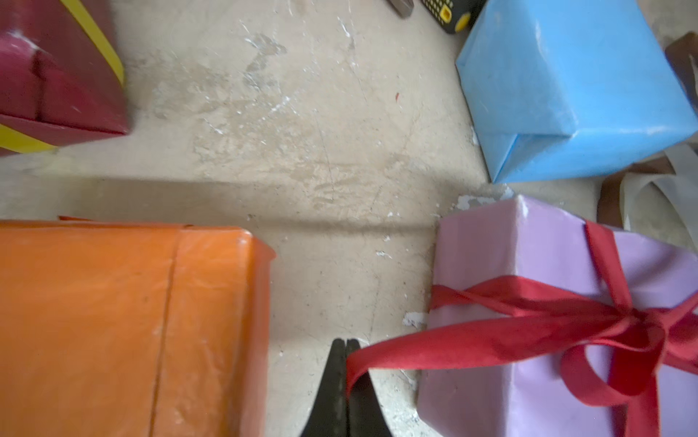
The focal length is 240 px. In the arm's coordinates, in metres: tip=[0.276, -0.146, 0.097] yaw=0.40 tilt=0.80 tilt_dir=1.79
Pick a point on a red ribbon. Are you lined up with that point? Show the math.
Red ribbon: at (556, 321)
Going straight down, the gripper lands at: (325, 330)
Error right in the image ≈ 0.097 m
Error up in the image ≈ 0.011 m
Image right, in the arm's axes = (cos(yaw), sin(yaw)) = (cos(0.40), sin(0.40)) = (0.921, 0.389)
Image up, in the arm's axes = (-sin(yaw), cos(yaw)) = (-0.389, 0.921)
Move = error right × image right + error up × image up = 0.097 × (0.921, 0.389) + 0.011 × (-0.389, 0.921) = (0.085, 0.048) m
New position = tip + move = (0.276, -0.146) + (0.085, 0.048) = (0.361, -0.098) m
Length of the move = √(0.085² + 0.048²) = 0.098 m
Lined up (within 0.02 m)? 0.098 ≥ 0.02, so no
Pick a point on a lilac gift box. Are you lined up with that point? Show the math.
Lilac gift box: at (520, 237)
Going straight down, the gripper lands at: (325, 330)
Error right in the image ≈ 0.096 m
Error up in the image ≈ 0.050 m
Image right, in the arm's axes = (cos(yaw), sin(yaw)) = (cos(0.40), sin(0.40)) = (0.921, 0.389)
Image up, in the arm's axes = (-sin(yaw), cos(yaw)) = (-0.389, 0.921)
Move = error right × image right + error up × image up = 0.096 × (0.921, 0.389) + 0.050 × (-0.389, 0.921) = (0.069, 0.083) m
New position = tip + move = (0.276, -0.146) + (0.069, 0.083) = (0.345, -0.063) m
Length of the move = √(0.069² + 0.083²) = 0.108 m
Lined up (within 0.02 m)? 0.108 ≥ 0.02, so no
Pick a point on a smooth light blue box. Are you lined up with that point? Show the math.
Smooth light blue box: at (575, 96)
Going straight down, the gripper lands at: (325, 330)
Error right in the image ≈ 0.161 m
Error up in the image ≈ 0.144 m
Image right, in the arm's axes = (cos(yaw), sin(yaw)) = (cos(0.40), sin(0.40)) = (0.921, 0.389)
Image up, in the arm's axes = (-sin(yaw), cos(yaw)) = (-0.389, 0.921)
Move = error right × image right + error up × image up = 0.161 × (0.921, 0.389) + 0.144 × (-0.389, 0.921) = (0.092, 0.195) m
New position = tip + move = (0.276, -0.146) + (0.092, 0.195) = (0.368, 0.049) m
Length of the move = √(0.092² + 0.195²) = 0.216 m
Lined up (within 0.02 m)? 0.216 ≥ 0.02, so no
